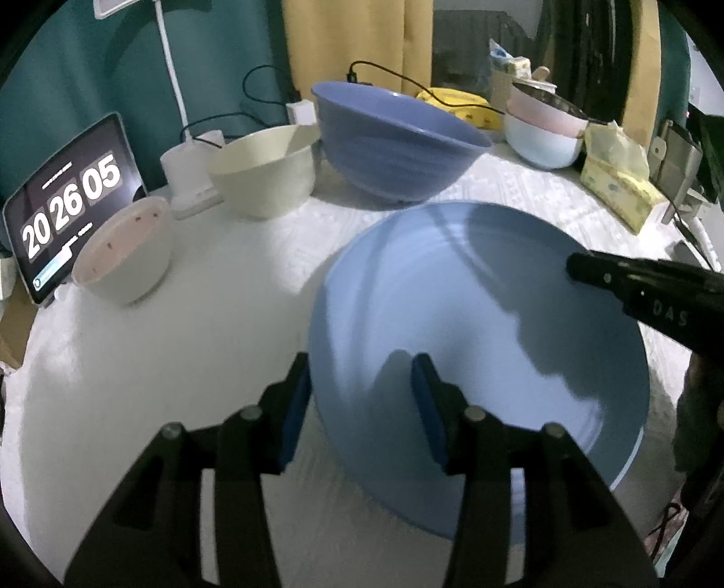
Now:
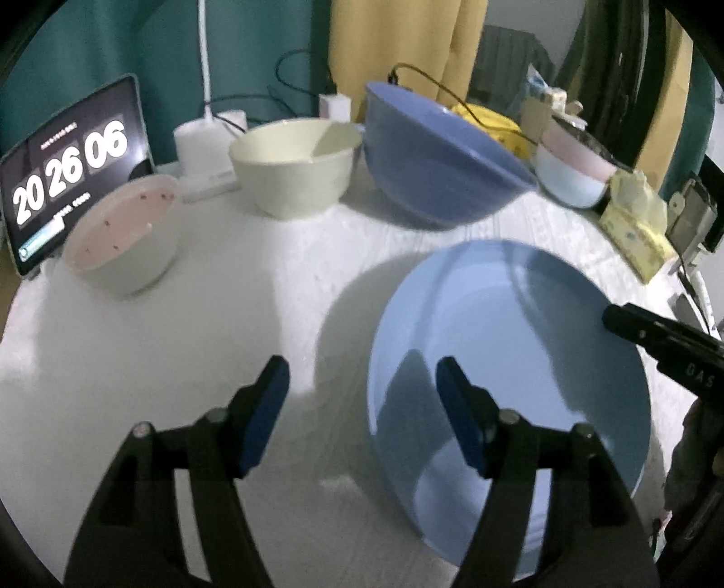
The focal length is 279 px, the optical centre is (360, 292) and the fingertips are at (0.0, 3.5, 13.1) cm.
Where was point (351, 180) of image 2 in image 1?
[317, 175]
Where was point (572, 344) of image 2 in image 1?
[545, 301]
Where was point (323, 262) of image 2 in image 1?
[296, 250]
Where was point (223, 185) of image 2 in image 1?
[209, 199]
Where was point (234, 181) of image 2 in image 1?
[217, 194]
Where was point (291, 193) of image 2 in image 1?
[263, 196]
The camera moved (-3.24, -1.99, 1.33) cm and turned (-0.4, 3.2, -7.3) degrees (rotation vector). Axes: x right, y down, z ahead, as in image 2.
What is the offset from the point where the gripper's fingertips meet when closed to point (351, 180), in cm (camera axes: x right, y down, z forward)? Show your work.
Same point in image 1: (317, 175)
Lens distortion: small
Corrected for the turn = (317, 175) rotated by (0.4, -3.2, 7.3) degrees = (316, 166)
Shift in x = 316 - 351 = -35 px
Pixels from centre = 316 - 360 = -44 px
Depth = (focal length * move right - pixels from centre * move ahead) / shift = (279 * (-3.24) - (-44) * 1.33) / (-35) = (-903.96 - (-58.52)) / (-35) = -845.44 / (-35) = 24.2 cm
Right of the camera ~ -0.8 cm
Down from the camera ~ -10.3 cm
Offset = (right, down, depth) - fingertips = (-0.8, -10.3, 24.2) - (0.0, 3.5, 13.1) = (-0.8, -13.8, 11.1) cm
Would closing now pinch that exact spot? no
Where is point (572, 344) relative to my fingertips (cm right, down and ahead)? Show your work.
Same point in image 1: (545, 301)
Lens distortion: too large to triangulate
Depth by eye ~ 15.0 cm
Right of the camera ~ 14.7 cm
Down from the camera ~ 3.7 cm
Offset = (right, down, depth) - fingertips = (14.7, 3.7, 15.0) - (0.0, 3.5, 13.1) = (14.7, 0.2, 1.9) cm
Would closing now pinch that exact spot? no
